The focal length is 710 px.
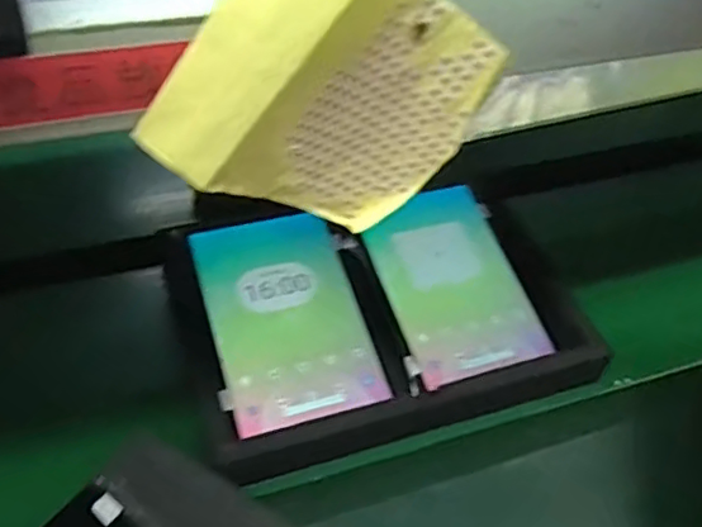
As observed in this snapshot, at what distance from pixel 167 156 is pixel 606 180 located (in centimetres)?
88.2

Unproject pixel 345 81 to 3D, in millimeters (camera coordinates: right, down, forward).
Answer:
(-3, -83, 325)

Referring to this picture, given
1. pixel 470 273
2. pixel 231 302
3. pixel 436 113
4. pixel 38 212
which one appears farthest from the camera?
pixel 38 212

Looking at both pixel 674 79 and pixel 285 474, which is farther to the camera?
pixel 674 79

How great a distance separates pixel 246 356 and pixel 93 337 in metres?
0.216

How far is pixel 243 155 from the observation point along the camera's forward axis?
312mm

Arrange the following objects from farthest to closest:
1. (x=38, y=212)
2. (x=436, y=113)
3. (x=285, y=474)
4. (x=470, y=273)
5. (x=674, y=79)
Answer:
(x=38, y=212), (x=674, y=79), (x=470, y=273), (x=285, y=474), (x=436, y=113)

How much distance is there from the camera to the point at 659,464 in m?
0.698

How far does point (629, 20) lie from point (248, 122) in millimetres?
212

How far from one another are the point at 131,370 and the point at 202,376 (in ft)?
0.467

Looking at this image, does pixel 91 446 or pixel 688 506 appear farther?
pixel 91 446

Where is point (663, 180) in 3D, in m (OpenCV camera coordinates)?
(0.464, -0.123, 1.054)

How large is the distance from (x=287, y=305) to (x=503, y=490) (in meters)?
0.279

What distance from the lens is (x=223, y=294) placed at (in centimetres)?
72.3

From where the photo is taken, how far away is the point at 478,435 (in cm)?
69.7

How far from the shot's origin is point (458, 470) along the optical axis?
67.7cm

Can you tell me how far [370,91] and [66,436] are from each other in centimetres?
56.4

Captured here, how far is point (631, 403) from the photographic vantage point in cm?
72.5

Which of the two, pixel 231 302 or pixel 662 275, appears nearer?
pixel 231 302

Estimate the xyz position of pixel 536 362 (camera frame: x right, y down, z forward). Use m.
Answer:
(0.186, 0.100, 0.713)

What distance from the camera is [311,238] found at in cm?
79.1

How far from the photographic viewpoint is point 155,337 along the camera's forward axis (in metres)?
0.795

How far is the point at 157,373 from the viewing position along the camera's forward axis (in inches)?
30.88
